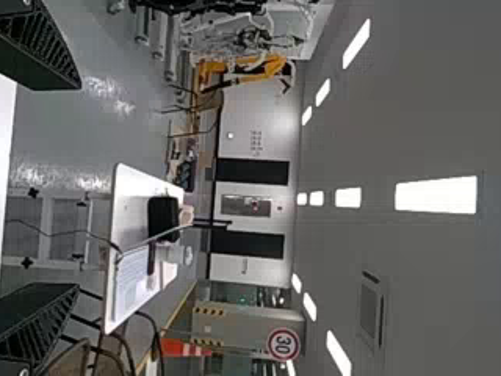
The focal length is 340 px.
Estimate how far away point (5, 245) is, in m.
1.65
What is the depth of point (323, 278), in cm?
637.8
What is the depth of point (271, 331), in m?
7.61
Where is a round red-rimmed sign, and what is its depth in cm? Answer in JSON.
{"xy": [284, 339], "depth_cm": 462.3}
